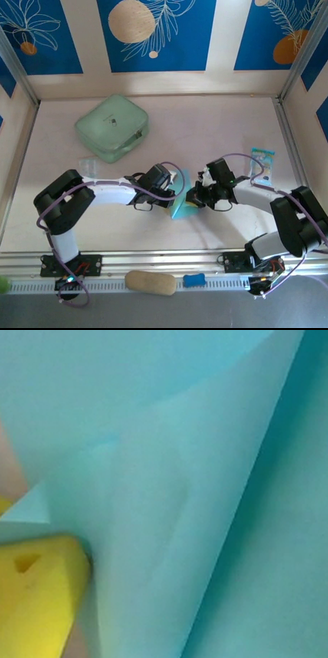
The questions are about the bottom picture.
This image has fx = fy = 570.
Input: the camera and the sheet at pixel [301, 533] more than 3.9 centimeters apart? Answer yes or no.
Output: Yes
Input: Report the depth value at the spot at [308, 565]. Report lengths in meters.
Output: About 0.091 meters
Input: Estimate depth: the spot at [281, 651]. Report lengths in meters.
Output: About 0.102 meters
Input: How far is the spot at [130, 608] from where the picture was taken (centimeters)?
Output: About 12.2 centimeters
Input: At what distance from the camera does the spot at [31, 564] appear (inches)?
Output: About 4.7 inches
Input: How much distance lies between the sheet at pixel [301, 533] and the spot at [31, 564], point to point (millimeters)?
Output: About 59 millimeters
